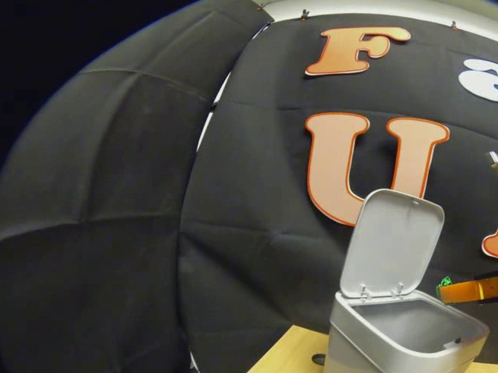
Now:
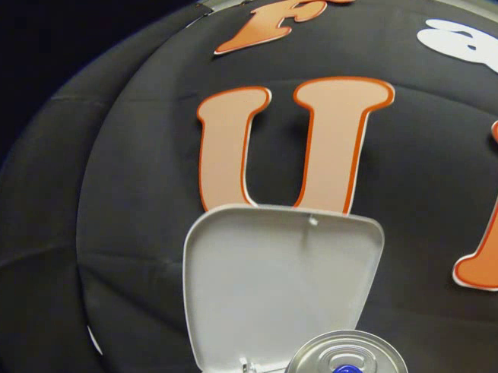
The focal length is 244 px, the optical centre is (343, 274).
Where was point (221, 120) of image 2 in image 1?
[329, 135]
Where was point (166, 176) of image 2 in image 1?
[280, 169]
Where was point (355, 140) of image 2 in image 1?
[425, 163]
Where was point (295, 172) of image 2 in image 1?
[385, 179]
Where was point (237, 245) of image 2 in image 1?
[381, 211]
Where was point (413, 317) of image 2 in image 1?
[456, 279]
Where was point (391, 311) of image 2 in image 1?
[442, 272]
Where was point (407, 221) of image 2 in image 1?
[454, 212]
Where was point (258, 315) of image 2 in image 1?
[380, 255]
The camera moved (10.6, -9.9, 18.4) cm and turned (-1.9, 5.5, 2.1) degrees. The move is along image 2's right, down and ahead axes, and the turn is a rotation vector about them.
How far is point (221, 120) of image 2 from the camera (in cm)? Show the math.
In image 1: (329, 135)
Lens distortion: too large to triangulate
Depth ~ 28.4 cm
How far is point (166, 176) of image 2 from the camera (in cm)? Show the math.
In image 1: (280, 169)
Lens distortion: too large to triangulate
Depth ~ 32.1 cm
